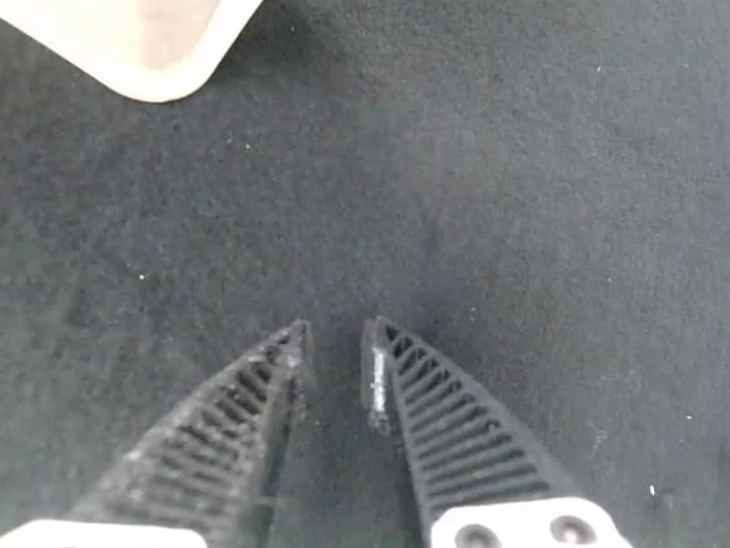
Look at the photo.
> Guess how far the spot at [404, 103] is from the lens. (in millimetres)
approx. 198 mm
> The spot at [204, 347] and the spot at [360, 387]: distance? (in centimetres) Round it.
approx. 5 cm
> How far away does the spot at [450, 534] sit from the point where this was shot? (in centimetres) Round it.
approx. 7 cm
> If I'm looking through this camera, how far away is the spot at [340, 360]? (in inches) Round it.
approx. 7 in
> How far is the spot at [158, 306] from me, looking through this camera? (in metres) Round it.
approx. 0.16 m
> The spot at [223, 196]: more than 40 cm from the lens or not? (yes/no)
no
